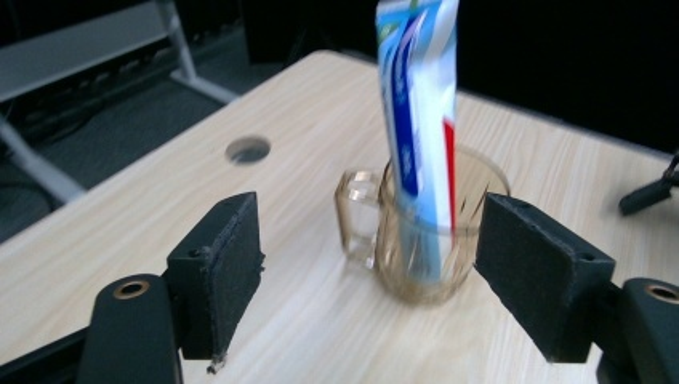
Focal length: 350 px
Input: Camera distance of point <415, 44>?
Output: About 19.0 cm.
